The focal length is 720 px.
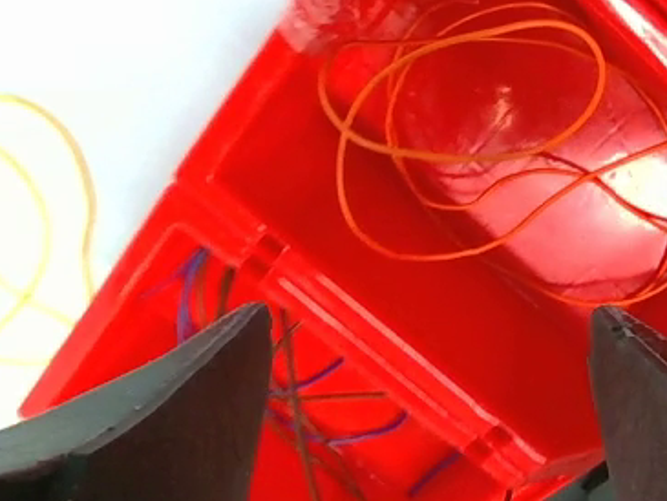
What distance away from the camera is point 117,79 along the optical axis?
29.8 cm

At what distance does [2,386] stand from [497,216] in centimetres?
27.6

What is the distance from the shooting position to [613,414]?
0.126 meters

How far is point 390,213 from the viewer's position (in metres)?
0.258

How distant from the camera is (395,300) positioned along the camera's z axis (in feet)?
0.728

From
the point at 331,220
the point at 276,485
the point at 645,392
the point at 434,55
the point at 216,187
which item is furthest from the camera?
the point at 276,485

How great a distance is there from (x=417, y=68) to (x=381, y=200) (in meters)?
0.049

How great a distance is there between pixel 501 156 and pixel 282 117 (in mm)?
88

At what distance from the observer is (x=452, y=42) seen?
22.3 centimetres

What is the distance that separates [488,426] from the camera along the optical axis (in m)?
0.214

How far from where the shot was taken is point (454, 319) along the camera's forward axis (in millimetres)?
234

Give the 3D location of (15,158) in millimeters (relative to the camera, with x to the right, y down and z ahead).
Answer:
(-137, -40, 330)

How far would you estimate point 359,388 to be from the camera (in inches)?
12.50

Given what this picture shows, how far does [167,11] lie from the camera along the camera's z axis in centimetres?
27.9

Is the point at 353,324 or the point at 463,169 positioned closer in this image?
the point at 353,324

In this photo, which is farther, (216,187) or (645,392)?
(216,187)

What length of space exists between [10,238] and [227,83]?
13.9 cm

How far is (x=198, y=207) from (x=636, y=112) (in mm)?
149

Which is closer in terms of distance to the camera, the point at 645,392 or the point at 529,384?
the point at 645,392

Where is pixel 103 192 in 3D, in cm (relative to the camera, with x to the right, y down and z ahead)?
(-9.8, -2.5, 32.3)

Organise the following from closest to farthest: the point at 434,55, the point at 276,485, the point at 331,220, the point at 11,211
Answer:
the point at 331,220 < the point at 434,55 < the point at 276,485 < the point at 11,211

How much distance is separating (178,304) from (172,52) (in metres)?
0.103

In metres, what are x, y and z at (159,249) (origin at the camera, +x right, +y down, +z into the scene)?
(-0.052, 0.000, 0.227)
